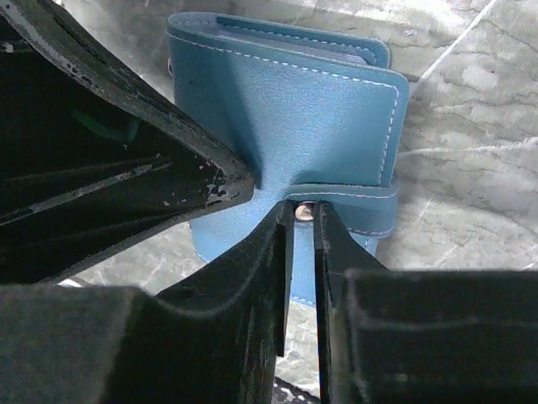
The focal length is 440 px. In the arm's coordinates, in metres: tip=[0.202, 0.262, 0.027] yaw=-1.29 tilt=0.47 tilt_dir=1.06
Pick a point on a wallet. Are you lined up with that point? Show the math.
Wallet: at (290, 90)
Going straight down, the gripper lands at: (306, 210)
Gap right in the picture ~ -0.004 m
Gap up in the picture ~ 0.043 m
Picture right, in the arm's axes = (cos(yaw), sin(yaw)) = (cos(-1.29), sin(-1.29)) = (0.277, -0.961)
Picture up, in the arm's axes = (-sin(yaw), cos(yaw)) = (0.961, 0.277)
Move = gap right * picture right + gap up * picture up = -0.004 * (0.277, -0.961) + 0.043 * (0.961, 0.277) = (0.040, 0.016) m
New position = tip + move = (0.202, 0.262) + (0.040, 0.016) = (0.242, 0.278) m
Length of the move = sqrt(0.040**2 + 0.016**2) = 0.043 m
Lined up (within 0.02 m)? 0.043 >= 0.02, so no
